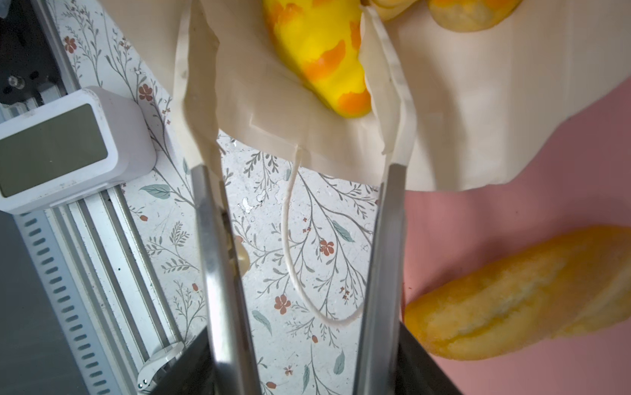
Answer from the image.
1. Give an estimate of the distance between the surface at (80, 123) and the surface at (93, 103). (Unit: centimeters) Reply in plain English.
Just about 2.1 centimeters.
2. How far does the surface at (93, 103) lie from the point of view of this shot, in centimeters? Reply in plain English.
I'd estimate 20.5 centimeters.
3. Give me the range from the camera to the surface at (146, 260). (Unit: centimeters) Reply in plain English.
The surface at (146, 260) sits about 27.3 centimeters away.
4. What depth would a depth sensor at the camera report for the surface at (81, 362), in centimeters? Reply in plain English.
Roughly 29.1 centimeters from the viewpoint.
5. Tell me if the surface at (136, 350) is beyond 20 centimeters from the camera. (Y/N)
Y
6. Who's farther from the camera here, the surface at (80, 123) or the surface at (103, 331)? Reply in plain English.
The surface at (103, 331) is farther.
7. What depth would a depth sensor at the camera report for the surface at (528, 381), in centimeters? Reply in plain English.
Roughly 25.9 centimeters from the viewpoint.
8. The surface at (103, 331) and the surface at (81, 362): distance, in centimeters? Reply in plain English.
It's about 4.9 centimeters.
